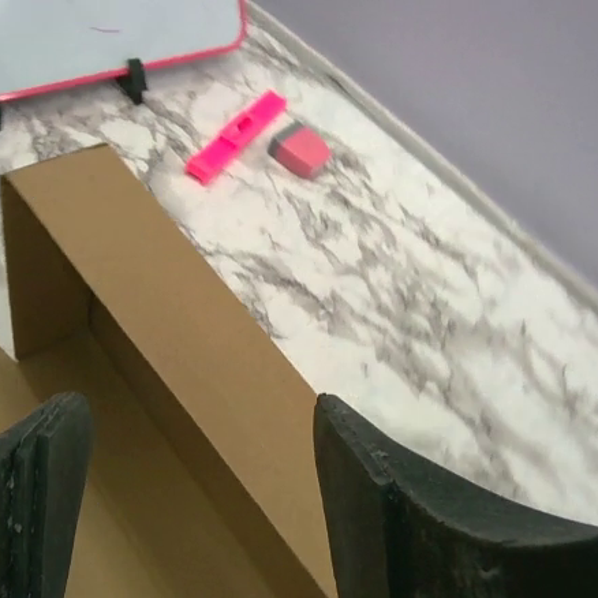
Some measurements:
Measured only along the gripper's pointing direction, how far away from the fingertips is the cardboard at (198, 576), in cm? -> 4.4 centimeters
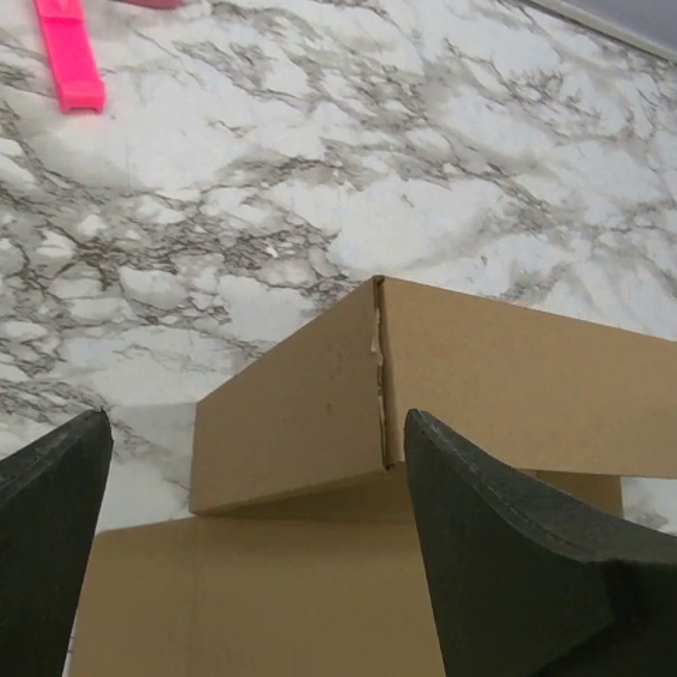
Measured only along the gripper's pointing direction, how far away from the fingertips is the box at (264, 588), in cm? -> 3.1 centimeters
